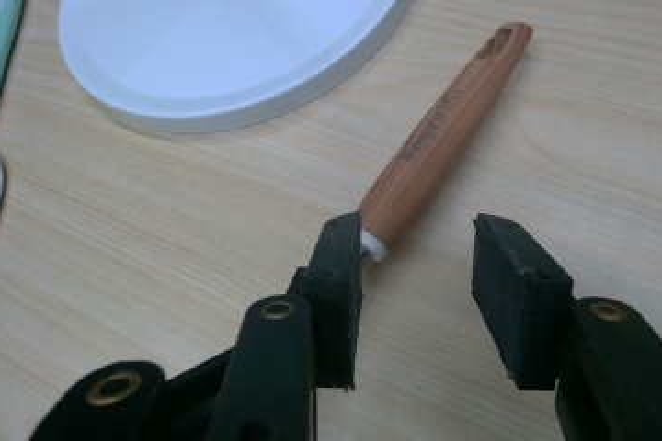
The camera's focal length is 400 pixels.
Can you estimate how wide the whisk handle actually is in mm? 19 mm
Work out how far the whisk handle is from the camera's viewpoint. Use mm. 152 mm
